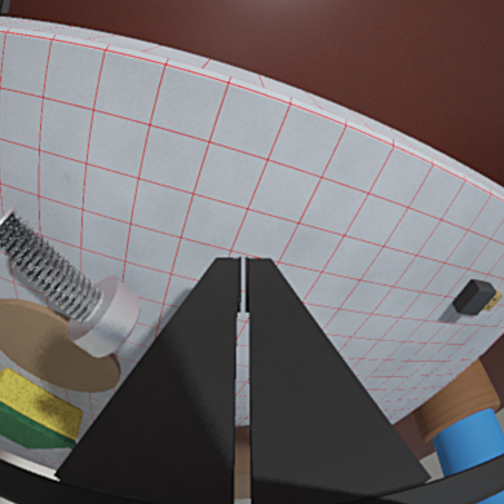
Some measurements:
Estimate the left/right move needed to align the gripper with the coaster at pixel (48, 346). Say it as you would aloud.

Left eleven centimetres

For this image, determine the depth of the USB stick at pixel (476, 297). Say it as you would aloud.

Thirteen centimetres

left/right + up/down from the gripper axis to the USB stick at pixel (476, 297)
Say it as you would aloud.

Right eleven centimetres, then down four centimetres

